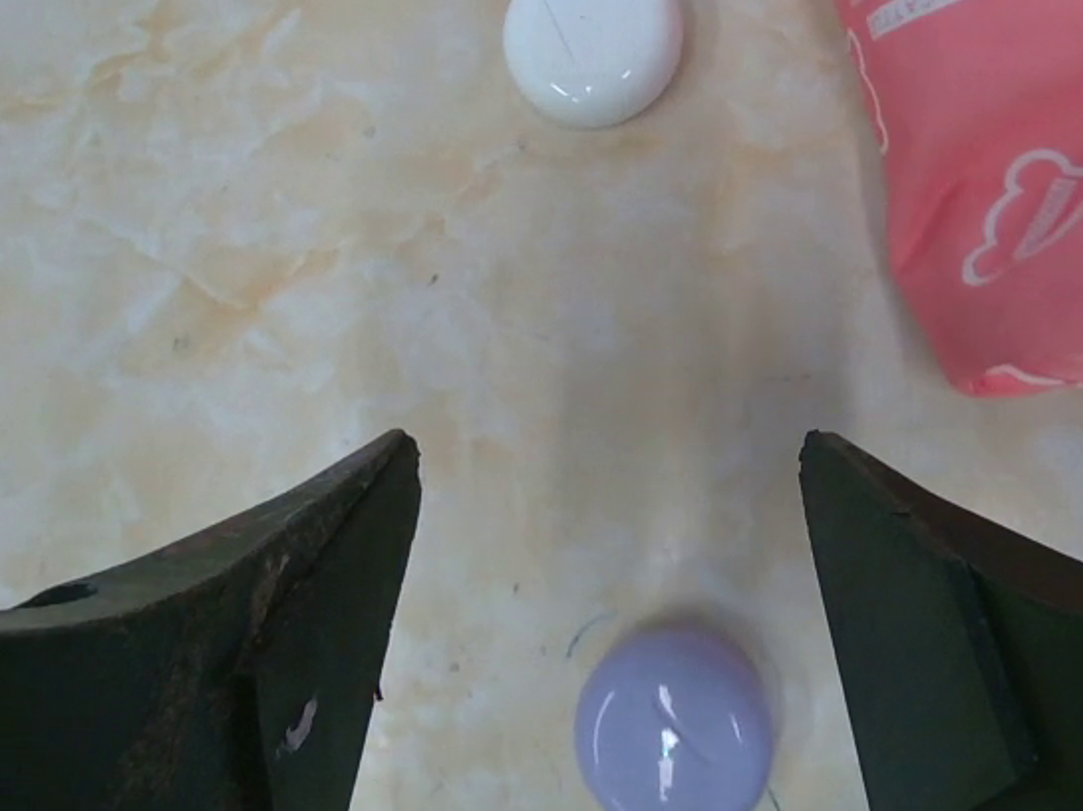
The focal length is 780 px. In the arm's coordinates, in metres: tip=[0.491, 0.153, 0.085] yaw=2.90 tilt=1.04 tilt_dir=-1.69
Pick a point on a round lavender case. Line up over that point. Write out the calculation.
Round lavender case: pixel (672, 726)
Going straight down, the gripper lands at: (667, 451)
Error right in the image ≈ 0.003 m
Error up in the image ≈ -0.064 m
Image right, in the arm's axes = (cos(yaw), sin(yaw)) = (cos(2.90), sin(2.90)) = (-0.971, 0.239)
Image up, in the arm's axes = (-sin(yaw), cos(yaw)) = (-0.239, -0.971)
Move = error right × image right + error up × image up = 0.003 × (-0.971, 0.239) + (-0.064) × (-0.239, -0.971) = (0.012, 0.063) m
Target = tip + move = (0.491, 0.153) + (0.012, 0.063) = (0.503, 0.216) m
Length of the move = √(0.012² + 0.063²) = 0.064 m
Lined up to begin with (within 0.02 m)? 0.064 ≥ 0.02, so no
